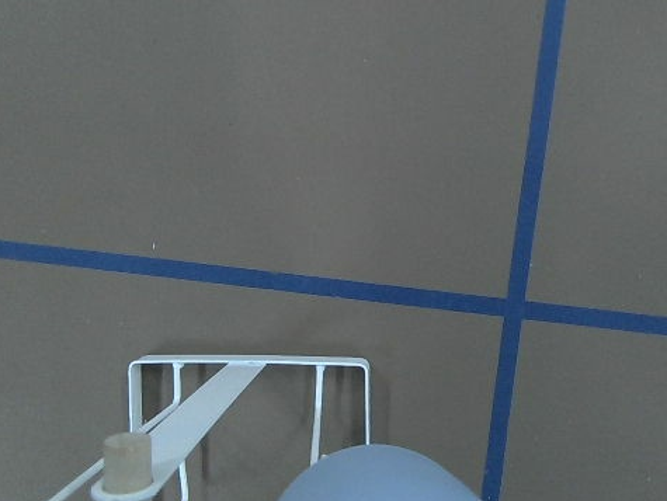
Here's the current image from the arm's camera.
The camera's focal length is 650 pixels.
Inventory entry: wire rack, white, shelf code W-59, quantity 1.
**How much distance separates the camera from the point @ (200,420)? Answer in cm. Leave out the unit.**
25.4

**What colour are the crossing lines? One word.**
Blue

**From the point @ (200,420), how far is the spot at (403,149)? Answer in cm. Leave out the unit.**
17.8

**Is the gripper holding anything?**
No held object can be clearly seen in the gripper.

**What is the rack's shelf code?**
The rack's shelf code is W-59.

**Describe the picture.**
A white metal frame with a tan cylindrical peg and a rounded pale blue-grey object sit at the bottom of the view, over a grey-brown surface crossed by two stripes.

